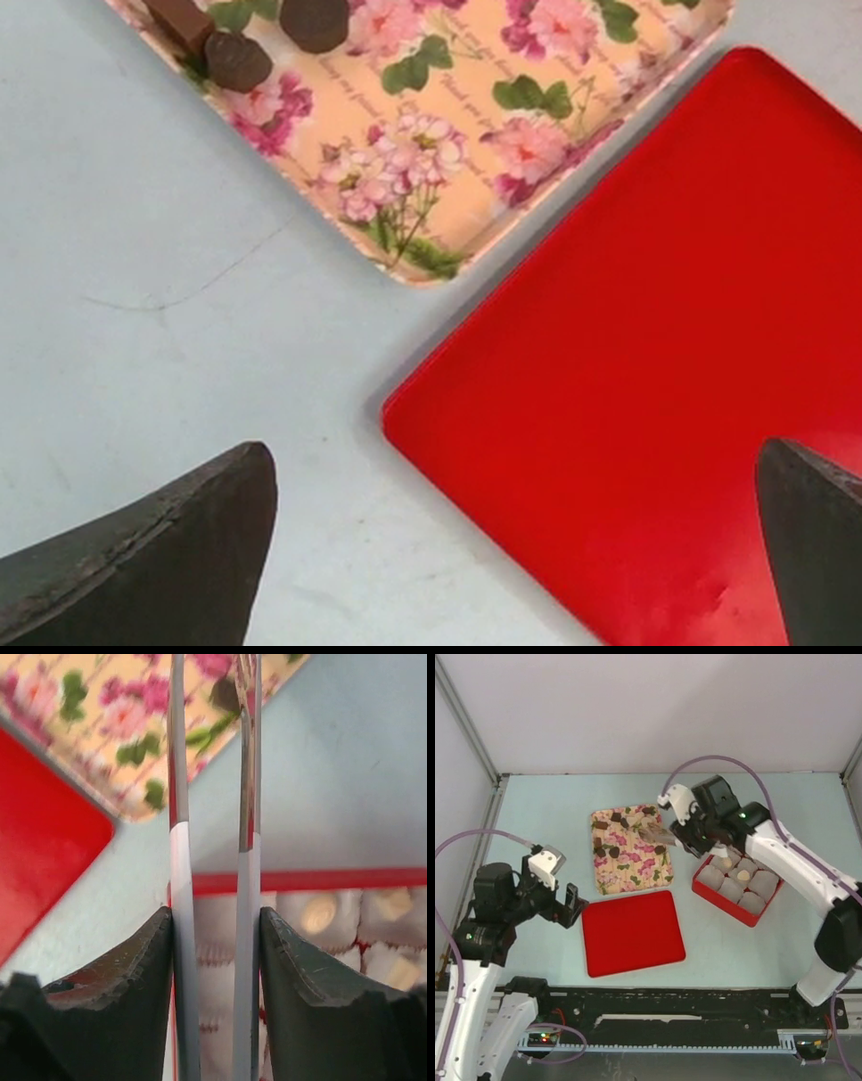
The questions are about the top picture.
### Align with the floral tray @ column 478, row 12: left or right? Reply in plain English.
To reach the floral tray @ column 478, row 12, the hand has to go left.

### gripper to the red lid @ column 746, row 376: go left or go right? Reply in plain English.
The lateral correction needed for the red lid @ column 746, row 376 is to the right.

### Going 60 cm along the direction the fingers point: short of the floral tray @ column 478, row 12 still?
No

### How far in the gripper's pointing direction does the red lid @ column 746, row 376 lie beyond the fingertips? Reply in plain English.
Depth-wise, along the approach, the red lid @ column 746, row 376 lies in front of the fingers by 5.5 in.

